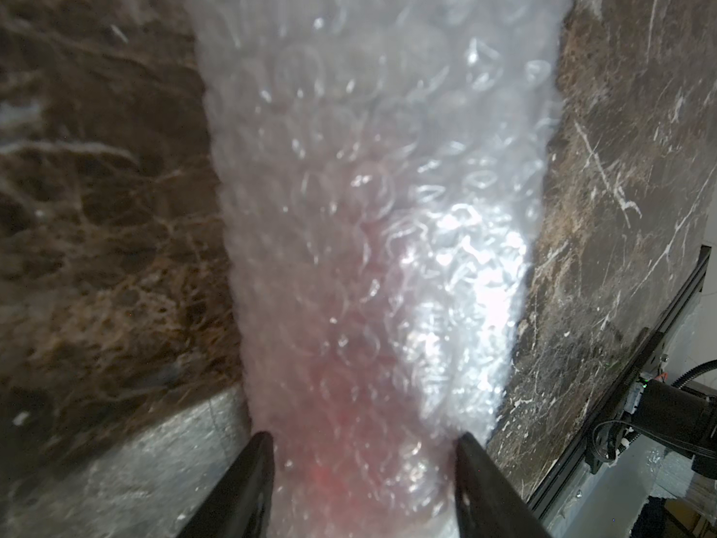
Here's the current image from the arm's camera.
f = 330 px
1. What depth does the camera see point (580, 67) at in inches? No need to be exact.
About 7 in.
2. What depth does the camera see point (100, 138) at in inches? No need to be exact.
About 3 in.
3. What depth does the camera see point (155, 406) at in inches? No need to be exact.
About 4 in.
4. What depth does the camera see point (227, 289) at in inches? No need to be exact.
About 4 in.
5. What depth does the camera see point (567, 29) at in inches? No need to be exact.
About 7 in.
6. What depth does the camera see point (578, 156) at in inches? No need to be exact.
About 8 in.
